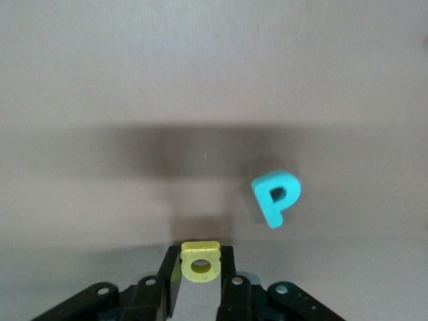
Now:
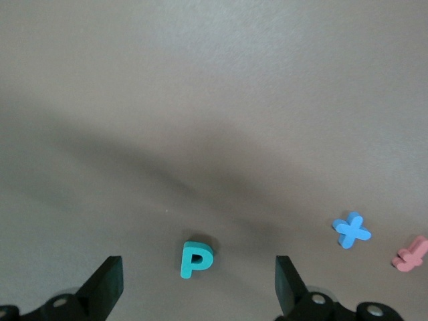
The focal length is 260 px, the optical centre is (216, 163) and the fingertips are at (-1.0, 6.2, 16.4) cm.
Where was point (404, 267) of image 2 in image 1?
out of view
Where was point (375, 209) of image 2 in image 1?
out of view
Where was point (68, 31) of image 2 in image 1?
out of view
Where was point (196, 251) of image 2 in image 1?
[273, 184]
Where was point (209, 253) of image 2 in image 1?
[289, 177]
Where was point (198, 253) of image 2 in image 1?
[276, 185]
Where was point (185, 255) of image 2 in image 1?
[261, 197]
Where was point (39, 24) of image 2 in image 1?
out of view
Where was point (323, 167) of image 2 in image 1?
out of view
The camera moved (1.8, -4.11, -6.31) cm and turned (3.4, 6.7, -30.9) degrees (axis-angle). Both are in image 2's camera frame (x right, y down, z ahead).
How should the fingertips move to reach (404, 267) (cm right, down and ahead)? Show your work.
Match in image 1: out of view, so can't triangulate
Estimated depth ≈ 21.3 cm
Right of the camera ≈ 15.6 cm
Down from the camera ≈ 8.6 cm
Offset = (right, down, depth) - fingertips = (15.6, 8.6, 21.3) - (-1.0, 6.2, 16.4) = (16.6, 2.4, 4.9) cm
Between the fingers? no
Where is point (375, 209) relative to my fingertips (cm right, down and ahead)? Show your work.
Match in image 1: out of view, so can't triangulate
Estimated depth ≈ 20.5 cm
Right of the camera ≈ 12.7 cm
Down from the camera ≈ 3.7 cm
Offset = (right, down, depth) - fingertips = (12.7, 3.7, 20.5) - (-1.0, 6.2, 16.4) = (13.7, -2.5, 4.1) cm
Between the fingers? no
